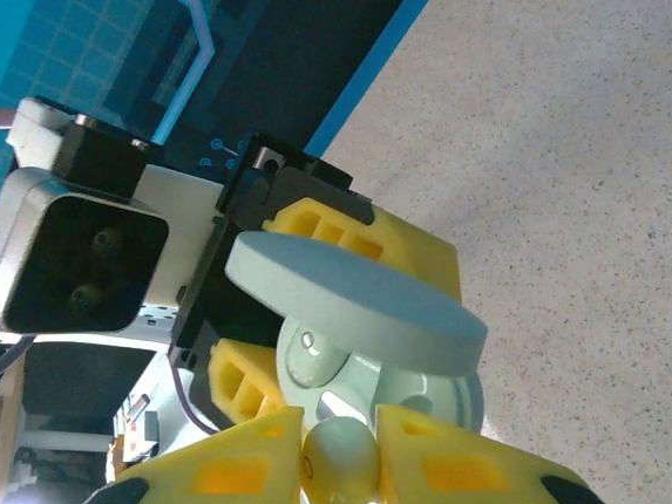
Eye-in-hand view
Compute the depth of pixel x=99, y=232 in camera coordinates.
a. 7.5 cm b. 12.6 cm c. 21.4 cm d. 4.4 cm
b
Can you tell if pixel x=336, y=130 is closer to the camera than pixel x=278, y=142?
a. No b. Yes
a
How far does pixel x=97, y=40 lie from the point of view of this shot?
a. 59.2 cm b. 146.4 cm c. 93.1 cm
a
Does the gap between the lens and pixel x=297, y=264 exceed 3.7 cm?
a. No b. Yes
b
